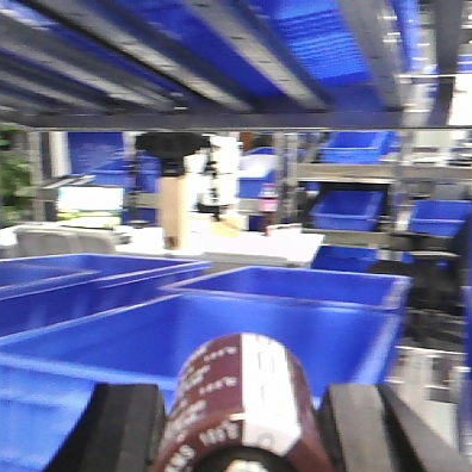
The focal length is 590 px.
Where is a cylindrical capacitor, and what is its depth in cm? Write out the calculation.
Position in the image: (246, 417)
Edge pixels: (157, 452), (325, 452)
Apparent size = 325 − 157 = 168 px
Physical size ≈ 2.8 cm
Depth = focal length × physical size ÷ apparent size = 590 × 2.8 ÷ 168 = 9.8 cm
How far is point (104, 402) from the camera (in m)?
0.114
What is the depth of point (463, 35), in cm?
74.5
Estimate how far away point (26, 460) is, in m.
0.473
